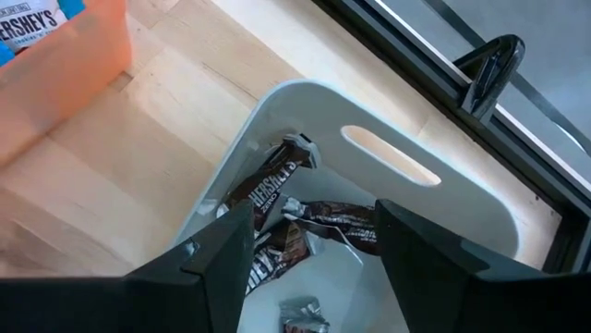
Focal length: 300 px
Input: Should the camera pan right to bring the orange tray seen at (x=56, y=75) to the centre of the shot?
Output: no
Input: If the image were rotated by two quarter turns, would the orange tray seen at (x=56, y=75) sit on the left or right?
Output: right
